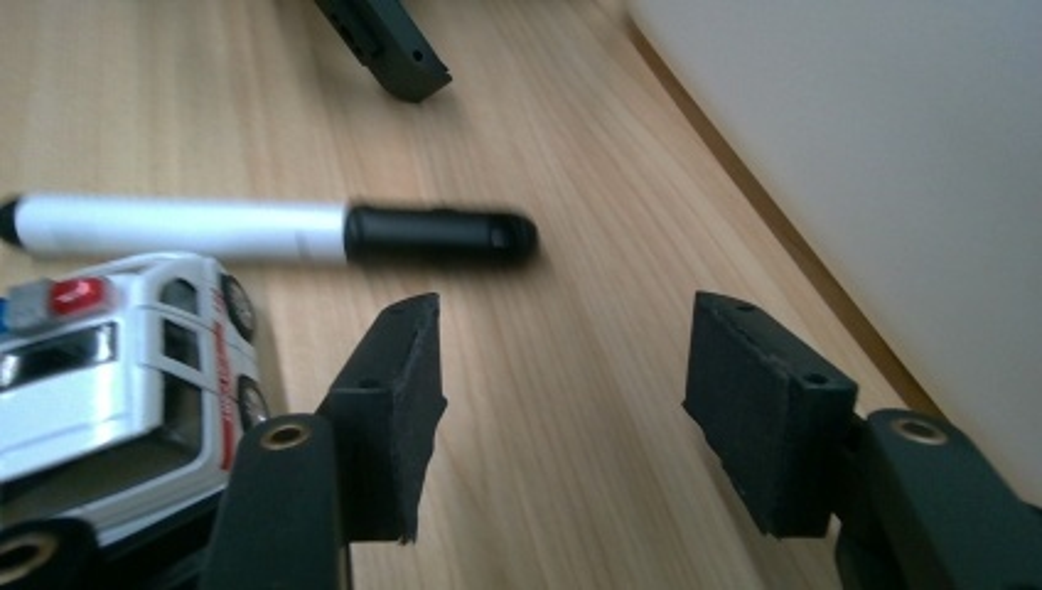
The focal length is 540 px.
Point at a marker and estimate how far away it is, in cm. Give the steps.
Position in the image: (60, 224)
Edge pixels: (268, 258), (269, 201)
Span in the image = sqrt((269 - 268)^2 + (258 - 201)^2) = 57 px
Actual span: about 1.4 cm
Distance = focal length * actual span / span in the image = 540 * 1.4 / 57 = 13.3 cm
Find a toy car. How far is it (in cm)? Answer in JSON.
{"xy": [131, 399], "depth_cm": 8.4}
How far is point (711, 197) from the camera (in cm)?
15.7
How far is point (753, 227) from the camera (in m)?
0.152
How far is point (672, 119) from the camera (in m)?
0.173
